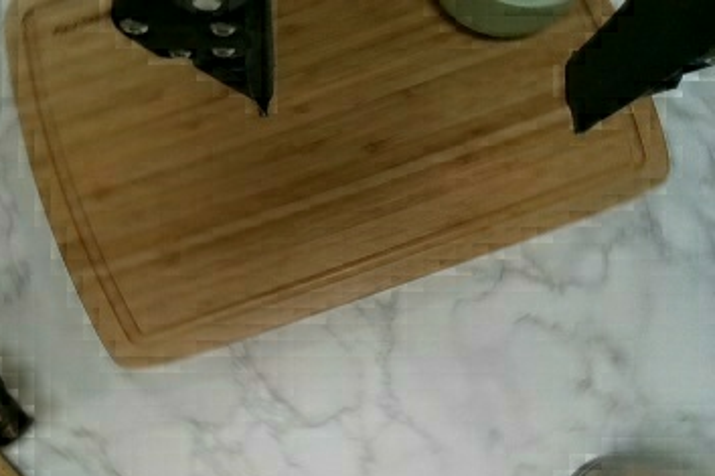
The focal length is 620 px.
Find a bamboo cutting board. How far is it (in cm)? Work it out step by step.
Location: (240, 219)
Edges: (42, 195), (581, 41)
Apparent size = sqrt((581 - 42)^2 + (195 - 41)^2) = 561 px
Real size ≈ 39.9 cm
Depth = focal length * real size / apparent size = 620 * 39.9 / 561 = 44.1 cm
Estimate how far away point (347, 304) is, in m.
0.433
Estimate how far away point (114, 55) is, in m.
0.451
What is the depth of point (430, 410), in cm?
42.3
